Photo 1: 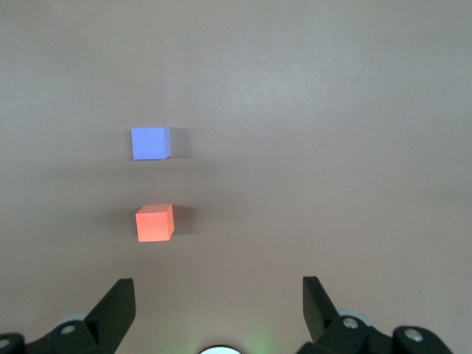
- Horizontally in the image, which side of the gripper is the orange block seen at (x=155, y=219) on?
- Left
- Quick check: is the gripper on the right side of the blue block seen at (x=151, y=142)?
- Yes
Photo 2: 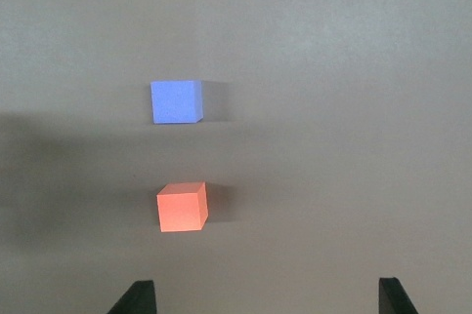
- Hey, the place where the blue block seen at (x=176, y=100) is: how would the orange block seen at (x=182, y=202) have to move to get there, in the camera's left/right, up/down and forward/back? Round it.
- Left: 0 cm, then up: 15 cm, then back: 3 cm
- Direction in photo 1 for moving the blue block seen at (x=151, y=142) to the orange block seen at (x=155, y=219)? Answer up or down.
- Down
